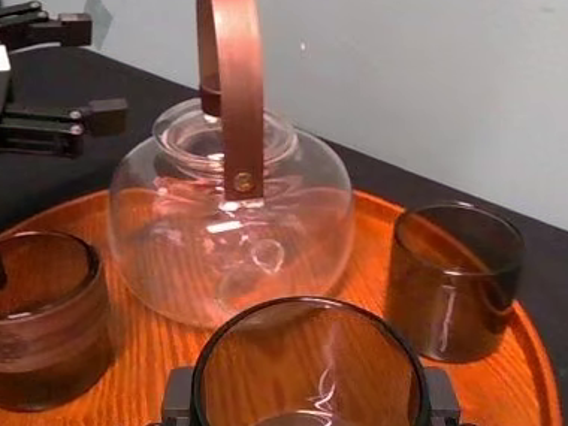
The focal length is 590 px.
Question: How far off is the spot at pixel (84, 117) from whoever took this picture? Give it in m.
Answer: ~0.291 meters.

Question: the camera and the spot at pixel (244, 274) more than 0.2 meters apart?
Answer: Yep.

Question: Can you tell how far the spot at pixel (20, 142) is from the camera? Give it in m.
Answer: ~0.287 meters.

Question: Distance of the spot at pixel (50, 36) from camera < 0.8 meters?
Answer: Yep.

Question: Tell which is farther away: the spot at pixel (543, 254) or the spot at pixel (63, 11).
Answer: The spot at pixel (63, 11).

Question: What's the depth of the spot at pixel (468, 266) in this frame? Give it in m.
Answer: ~0.321 meters.

